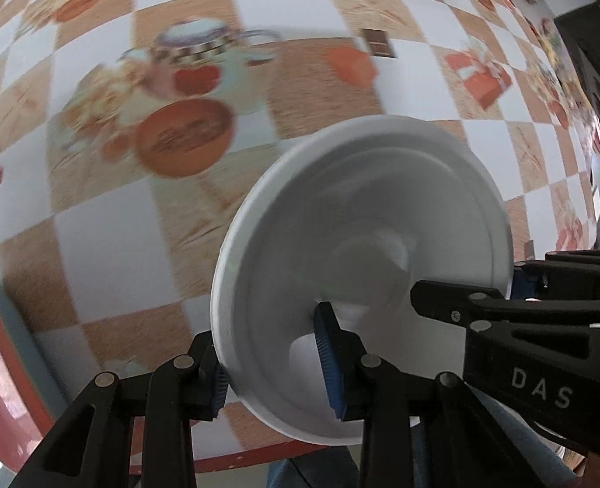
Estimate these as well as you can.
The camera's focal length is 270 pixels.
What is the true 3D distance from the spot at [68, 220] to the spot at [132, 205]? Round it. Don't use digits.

two inches

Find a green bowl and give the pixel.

can't see any green bowl

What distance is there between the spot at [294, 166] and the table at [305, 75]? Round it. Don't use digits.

four inches

